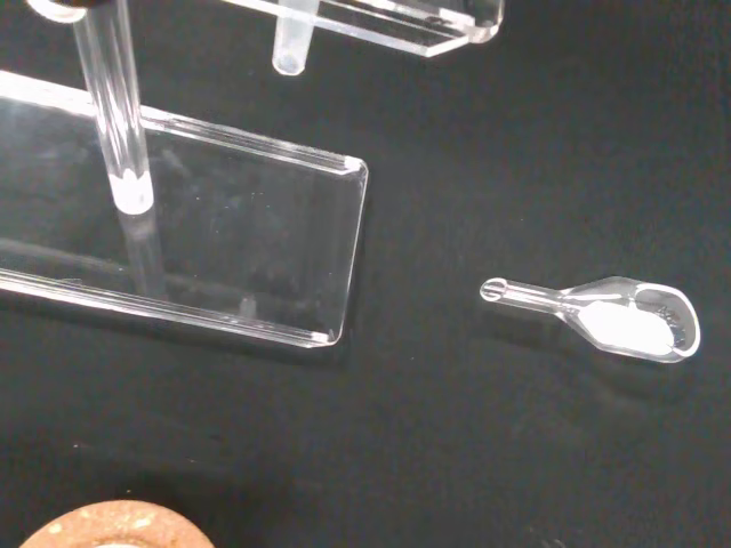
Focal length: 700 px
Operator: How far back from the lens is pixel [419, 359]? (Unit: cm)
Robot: 31.2 cm from the camera.
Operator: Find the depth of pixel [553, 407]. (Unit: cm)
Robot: Roughly 31.7 cm from the viewpoint.
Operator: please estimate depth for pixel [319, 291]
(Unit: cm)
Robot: Pixel [319, 291] sits about 31.3 cm away.
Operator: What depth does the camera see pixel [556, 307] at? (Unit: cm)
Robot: 33.2 cm from the camera.
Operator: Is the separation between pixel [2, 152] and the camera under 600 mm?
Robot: Yes.
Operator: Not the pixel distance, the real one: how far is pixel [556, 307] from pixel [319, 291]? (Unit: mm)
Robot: Straight line: 114 mm.
